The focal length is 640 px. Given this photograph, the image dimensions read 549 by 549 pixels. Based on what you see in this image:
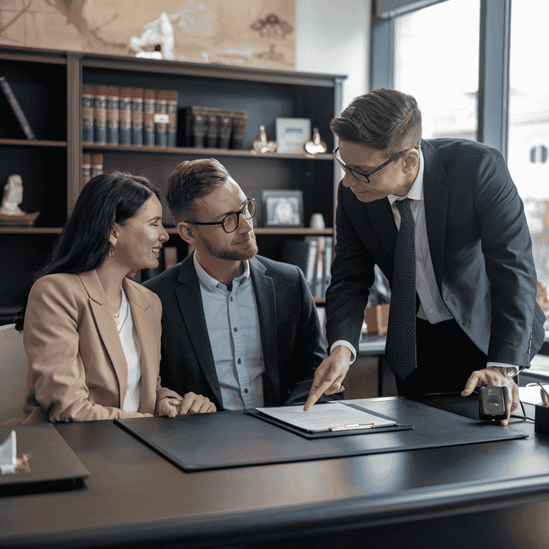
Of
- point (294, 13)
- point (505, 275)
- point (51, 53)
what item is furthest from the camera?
point (294, 13)

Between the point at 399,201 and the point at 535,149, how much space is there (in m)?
1.68

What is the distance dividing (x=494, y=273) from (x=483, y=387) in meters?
0.40

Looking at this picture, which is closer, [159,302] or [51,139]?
[159,302]

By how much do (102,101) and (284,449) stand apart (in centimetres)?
264

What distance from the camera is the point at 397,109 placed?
5.65ft

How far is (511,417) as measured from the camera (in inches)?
59.4

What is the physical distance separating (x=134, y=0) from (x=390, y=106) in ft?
7.78

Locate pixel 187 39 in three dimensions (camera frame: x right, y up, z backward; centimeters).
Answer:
(-50, 134, -369)

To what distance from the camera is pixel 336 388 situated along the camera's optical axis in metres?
1.63

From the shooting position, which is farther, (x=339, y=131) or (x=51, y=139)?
(x=51, y=139)

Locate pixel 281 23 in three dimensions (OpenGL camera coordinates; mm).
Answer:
(41, 1512, -3893)

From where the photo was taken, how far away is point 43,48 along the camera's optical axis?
3137 millimetres

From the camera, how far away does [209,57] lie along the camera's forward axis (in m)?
3.75

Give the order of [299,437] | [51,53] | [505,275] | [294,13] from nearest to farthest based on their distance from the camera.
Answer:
[299,437] → [505,275] → [51,53] → [294,13]

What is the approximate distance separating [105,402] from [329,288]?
0.78 meters

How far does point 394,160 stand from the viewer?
5.79 ft

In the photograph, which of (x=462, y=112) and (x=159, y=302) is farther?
(x=462, y=112)

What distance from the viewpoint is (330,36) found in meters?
4.05

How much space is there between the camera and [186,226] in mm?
1976

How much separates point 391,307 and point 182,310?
0.63 meters

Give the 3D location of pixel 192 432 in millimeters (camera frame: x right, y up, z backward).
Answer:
(-169, -326, -1335)

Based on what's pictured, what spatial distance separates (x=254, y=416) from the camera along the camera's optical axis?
1479mm
